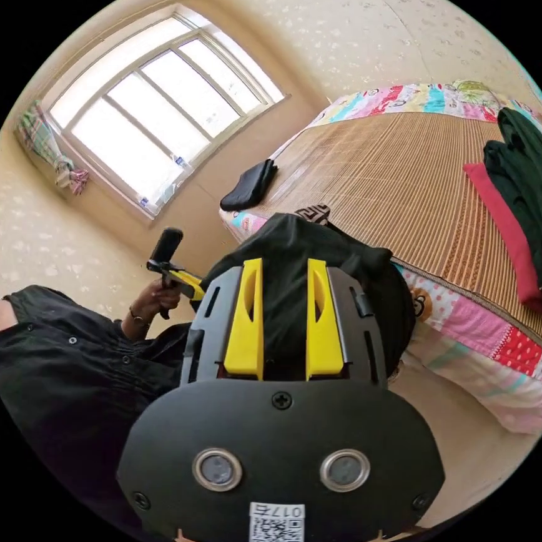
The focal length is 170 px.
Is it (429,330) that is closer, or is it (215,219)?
(429,330)

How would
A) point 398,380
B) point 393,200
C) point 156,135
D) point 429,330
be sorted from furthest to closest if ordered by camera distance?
point 156,135, point 398,380, point 393,200, point 429,330

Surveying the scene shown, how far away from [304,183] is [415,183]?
0.447 metres

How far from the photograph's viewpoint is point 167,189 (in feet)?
4.715

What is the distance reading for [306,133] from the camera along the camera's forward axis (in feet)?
3.558

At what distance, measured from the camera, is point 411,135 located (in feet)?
1.398

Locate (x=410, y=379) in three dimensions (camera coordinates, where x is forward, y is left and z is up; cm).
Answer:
(56.3, -65.3, -52.4)

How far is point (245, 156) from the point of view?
1.531 metres

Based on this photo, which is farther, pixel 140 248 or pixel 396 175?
pixel 140 248

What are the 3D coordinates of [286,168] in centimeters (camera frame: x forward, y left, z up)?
(89.6, -8.7, 59.2)

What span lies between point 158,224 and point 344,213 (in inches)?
64.50

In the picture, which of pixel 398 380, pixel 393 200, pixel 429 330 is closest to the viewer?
pixel 429 330

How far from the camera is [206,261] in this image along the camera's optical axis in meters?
1.793

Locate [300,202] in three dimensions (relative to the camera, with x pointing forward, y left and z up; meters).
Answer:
(0.624, -0.112, 0.263)

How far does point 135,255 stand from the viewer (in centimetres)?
135.1

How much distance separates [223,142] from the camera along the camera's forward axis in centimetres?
139.5

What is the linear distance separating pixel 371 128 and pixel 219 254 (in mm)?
1690

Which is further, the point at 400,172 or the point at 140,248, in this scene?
the point at 140,248

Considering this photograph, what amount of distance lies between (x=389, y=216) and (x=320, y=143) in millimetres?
779

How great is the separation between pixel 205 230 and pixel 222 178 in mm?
540

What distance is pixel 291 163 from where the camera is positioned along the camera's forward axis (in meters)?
0.903

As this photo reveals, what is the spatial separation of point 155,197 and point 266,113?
1.458m

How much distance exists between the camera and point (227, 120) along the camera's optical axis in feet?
4.797
